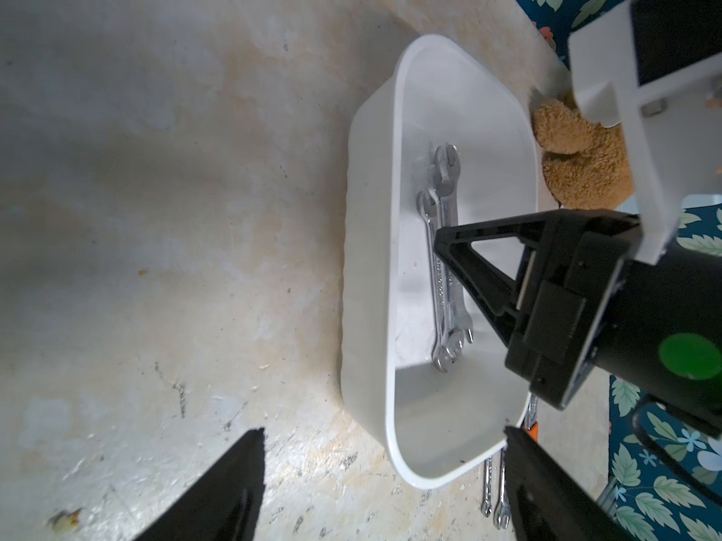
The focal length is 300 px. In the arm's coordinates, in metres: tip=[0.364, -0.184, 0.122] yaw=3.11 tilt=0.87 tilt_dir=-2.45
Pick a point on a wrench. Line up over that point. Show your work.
Wrench: at (484, 506)
Spot straight below the gripper: (273, 374)
Error right in the picture ≈ 0.218 m
Error up in the picture ≈ -0.163 m
Picture right, in the arm's axes = (cos(yaw), sin(yaw)) = (cos(3.11), sin(3.11)) = (-1.000, 0.032)
Picture up, in the arm's axes = (-sin(yaw), cos(yaw)) = (-0.032, -1.000)
Move = error right × picture right + error up × picture up = 0.218 × (-1.000, 0.032) + (-0.163) × (-0.032, -1.000) = (-0.213, 0.170) m
New position = tip + move = (0.364, -0.184) + (-0.213, 0.170) = (0.151, -0.014) m
Distance to move = √((-0.213)² + 0.170²) = 0.273 m
Already lined up (within 0.02 m)? 0.273 ≥ 0.02, so no
